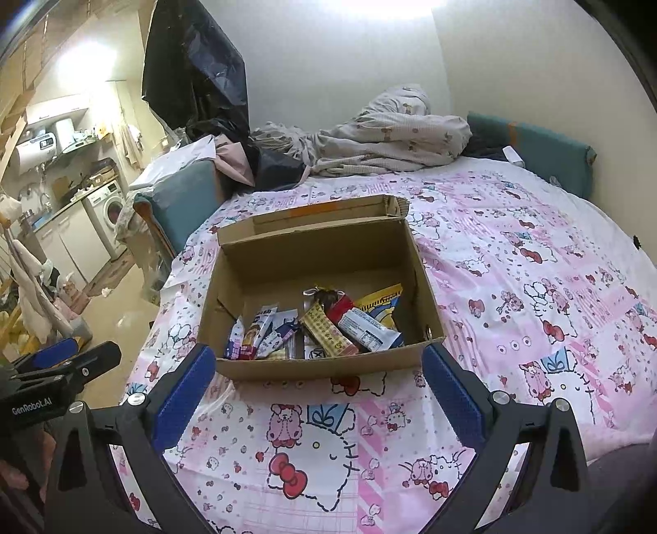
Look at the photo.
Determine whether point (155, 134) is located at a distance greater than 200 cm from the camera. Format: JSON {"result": true}
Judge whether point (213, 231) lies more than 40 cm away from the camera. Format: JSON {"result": true}
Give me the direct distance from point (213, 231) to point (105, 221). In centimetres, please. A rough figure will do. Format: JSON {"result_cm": 237}
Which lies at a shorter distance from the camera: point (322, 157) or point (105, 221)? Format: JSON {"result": "point (322, 157)"}
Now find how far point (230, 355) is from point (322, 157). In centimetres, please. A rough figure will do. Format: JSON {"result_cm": 106}
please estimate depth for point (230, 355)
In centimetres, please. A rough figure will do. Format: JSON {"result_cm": 32}
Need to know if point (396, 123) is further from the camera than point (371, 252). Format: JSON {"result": true}
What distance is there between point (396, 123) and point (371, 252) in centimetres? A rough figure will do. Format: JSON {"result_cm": 80}
